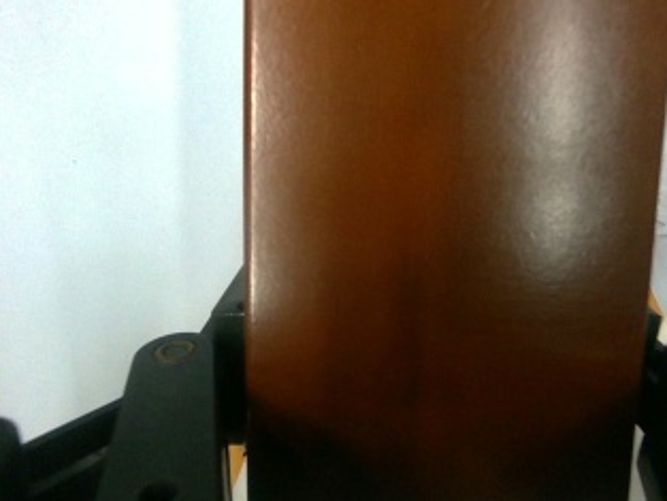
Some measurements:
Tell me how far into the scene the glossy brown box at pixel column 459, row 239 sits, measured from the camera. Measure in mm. 68
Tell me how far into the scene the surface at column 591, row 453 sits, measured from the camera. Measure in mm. 70
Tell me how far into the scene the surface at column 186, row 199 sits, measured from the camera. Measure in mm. 221
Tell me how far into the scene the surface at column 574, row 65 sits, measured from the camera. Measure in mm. 63
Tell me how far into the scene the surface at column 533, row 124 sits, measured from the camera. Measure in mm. 64
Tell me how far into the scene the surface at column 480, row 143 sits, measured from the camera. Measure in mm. 66
